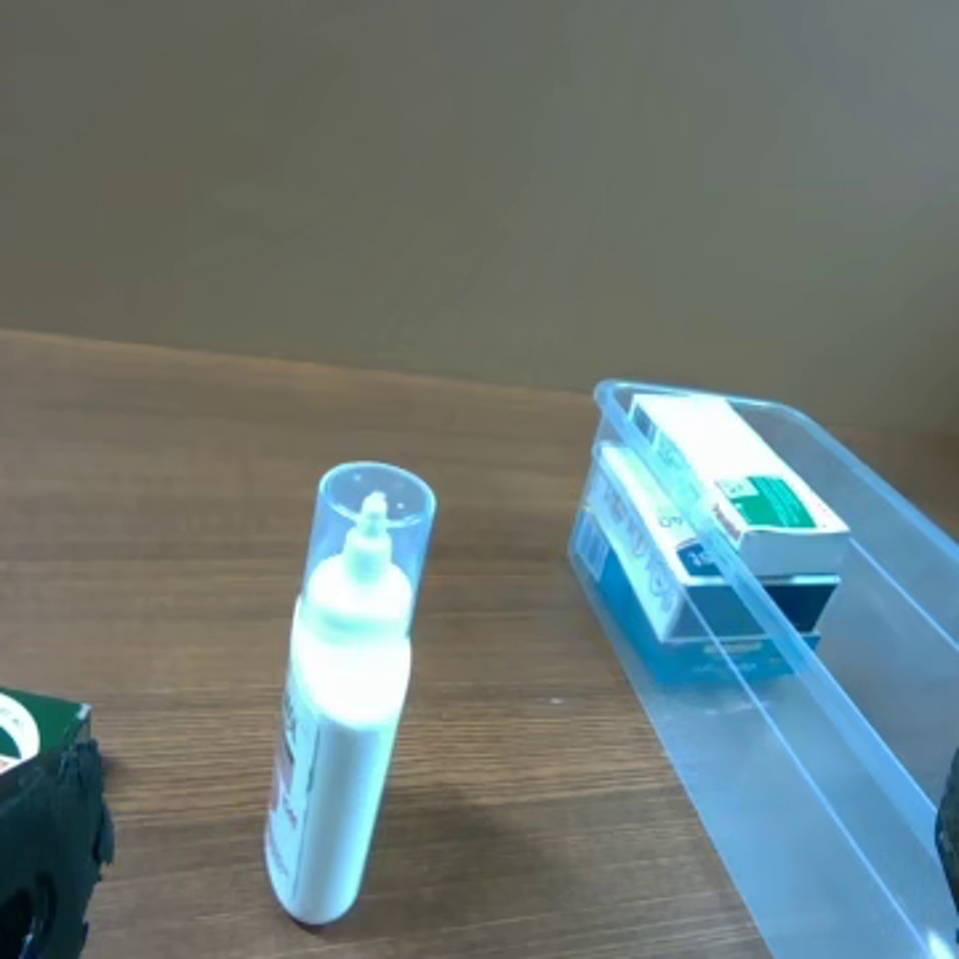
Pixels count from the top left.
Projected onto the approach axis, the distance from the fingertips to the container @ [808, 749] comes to 0.138 metres.
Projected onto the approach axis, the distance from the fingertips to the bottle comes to 0.101 metres.
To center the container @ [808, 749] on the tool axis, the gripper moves 0.089 metres right and 0.125 metres down.
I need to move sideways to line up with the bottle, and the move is 0.045 metres left.
